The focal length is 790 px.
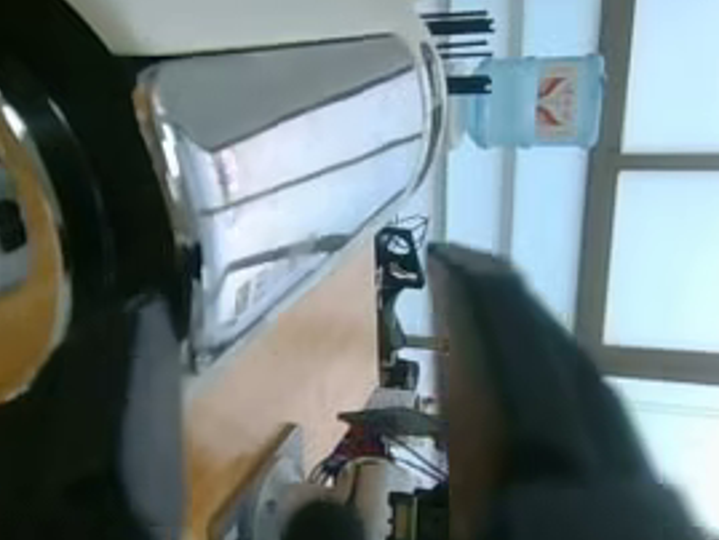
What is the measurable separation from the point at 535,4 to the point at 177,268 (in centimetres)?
221.1

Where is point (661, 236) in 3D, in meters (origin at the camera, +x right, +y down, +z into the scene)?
(0.808, -0.086, 2.216)

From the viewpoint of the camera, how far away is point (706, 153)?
2.14m

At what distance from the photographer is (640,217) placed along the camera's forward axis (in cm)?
221.8

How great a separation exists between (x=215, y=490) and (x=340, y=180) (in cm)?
49.2

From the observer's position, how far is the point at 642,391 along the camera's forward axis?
2334 mm

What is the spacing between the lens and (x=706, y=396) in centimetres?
229.8

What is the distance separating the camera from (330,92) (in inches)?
7.12

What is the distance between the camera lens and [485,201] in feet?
7.56

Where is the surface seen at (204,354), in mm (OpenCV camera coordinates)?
(-27, 15, 135)

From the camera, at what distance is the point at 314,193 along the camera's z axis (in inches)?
6.76

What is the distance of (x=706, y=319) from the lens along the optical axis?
2240 mm

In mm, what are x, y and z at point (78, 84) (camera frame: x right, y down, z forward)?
(-45, -29, 125)

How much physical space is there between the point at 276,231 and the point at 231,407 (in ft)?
1.67

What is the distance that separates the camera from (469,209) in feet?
7.62

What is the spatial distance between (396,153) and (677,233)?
7.046ft
